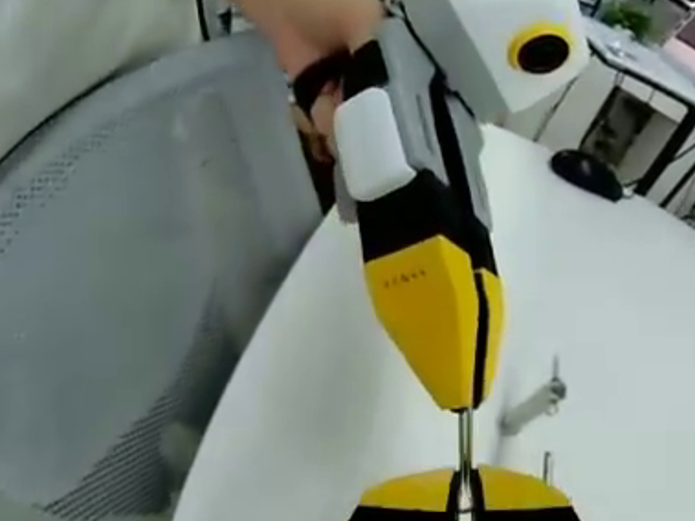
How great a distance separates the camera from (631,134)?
6.268ft

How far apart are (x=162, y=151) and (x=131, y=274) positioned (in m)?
0.075

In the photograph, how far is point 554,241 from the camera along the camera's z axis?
1.140 ft

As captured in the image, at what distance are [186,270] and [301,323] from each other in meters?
0.092

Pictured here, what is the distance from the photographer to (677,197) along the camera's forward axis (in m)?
1.530

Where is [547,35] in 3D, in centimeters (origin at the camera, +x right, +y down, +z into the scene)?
(6.8, -8.8, 11.5)

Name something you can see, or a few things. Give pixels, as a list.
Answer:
- thin cotter pin [463,435]

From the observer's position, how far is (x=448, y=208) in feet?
0.367

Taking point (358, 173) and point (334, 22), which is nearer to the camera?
point (358, 173)

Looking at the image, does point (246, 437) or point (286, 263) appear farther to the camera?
point (286, 263)

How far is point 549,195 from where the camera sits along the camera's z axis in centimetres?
40.0

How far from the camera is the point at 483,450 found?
210 mm

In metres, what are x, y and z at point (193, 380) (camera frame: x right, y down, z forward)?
(-0.129, 0.090, 0.286)

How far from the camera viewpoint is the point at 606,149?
2087 millimetres

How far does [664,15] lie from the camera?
2.583 meters

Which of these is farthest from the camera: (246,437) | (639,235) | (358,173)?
(639,235)

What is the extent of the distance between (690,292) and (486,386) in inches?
16.67

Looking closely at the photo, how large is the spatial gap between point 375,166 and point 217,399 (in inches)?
10.89
